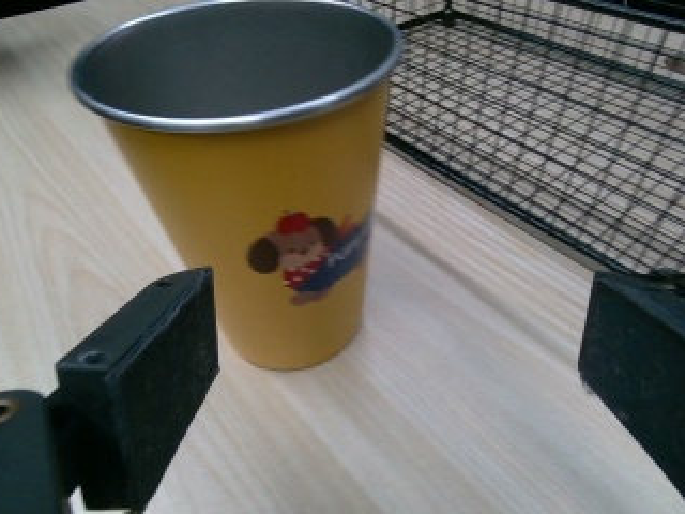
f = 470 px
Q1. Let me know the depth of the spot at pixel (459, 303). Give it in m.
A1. Around 0.203 metres

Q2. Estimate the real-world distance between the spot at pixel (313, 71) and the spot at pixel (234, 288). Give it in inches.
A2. Around 3.2 inches

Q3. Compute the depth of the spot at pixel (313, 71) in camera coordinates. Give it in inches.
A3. Around 6.4 inches

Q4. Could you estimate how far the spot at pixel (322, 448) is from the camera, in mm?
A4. Around 159 millimetres

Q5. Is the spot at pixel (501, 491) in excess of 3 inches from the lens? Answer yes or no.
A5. Yes

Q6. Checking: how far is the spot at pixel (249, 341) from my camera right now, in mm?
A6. Around 168 millimetres

